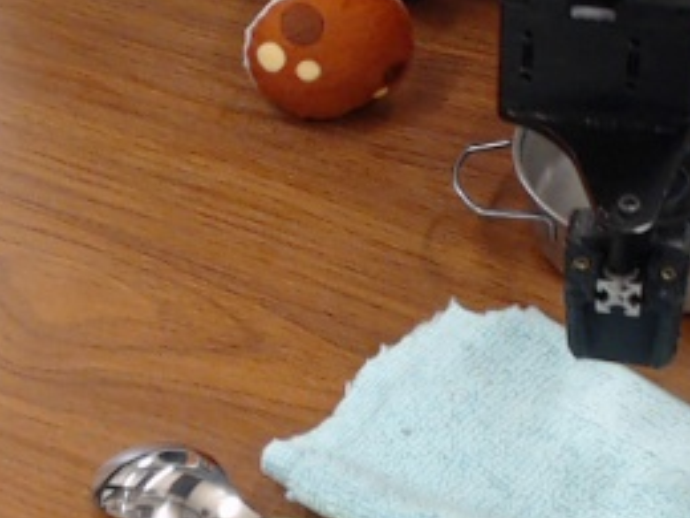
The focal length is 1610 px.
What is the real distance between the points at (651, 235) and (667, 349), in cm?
4.1
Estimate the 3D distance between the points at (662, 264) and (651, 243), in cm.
0.6
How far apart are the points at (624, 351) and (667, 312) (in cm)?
2.8
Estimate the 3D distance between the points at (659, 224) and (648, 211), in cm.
1.8
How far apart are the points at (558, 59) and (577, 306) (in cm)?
6.0
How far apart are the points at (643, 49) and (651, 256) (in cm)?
4.7
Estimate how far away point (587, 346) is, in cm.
41.3
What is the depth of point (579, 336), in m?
0.403
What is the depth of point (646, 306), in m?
0.386
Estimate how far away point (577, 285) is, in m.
0.387
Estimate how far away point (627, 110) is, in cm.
37.9
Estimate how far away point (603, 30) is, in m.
0.366
